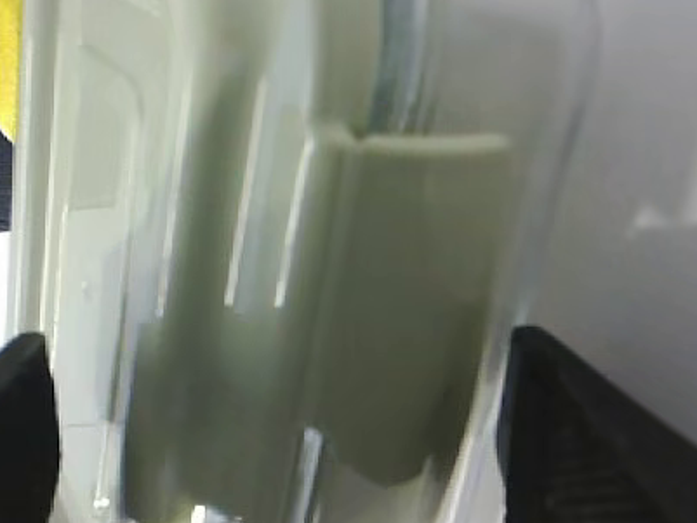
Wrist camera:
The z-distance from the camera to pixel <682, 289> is 11 centimeters.
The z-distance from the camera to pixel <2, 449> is 10 centimeters.
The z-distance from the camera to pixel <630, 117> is 11 centimeters.
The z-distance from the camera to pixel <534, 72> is 13 centimeters.
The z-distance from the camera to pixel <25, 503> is 11 centimeters.
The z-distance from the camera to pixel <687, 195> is 11 centimeters.
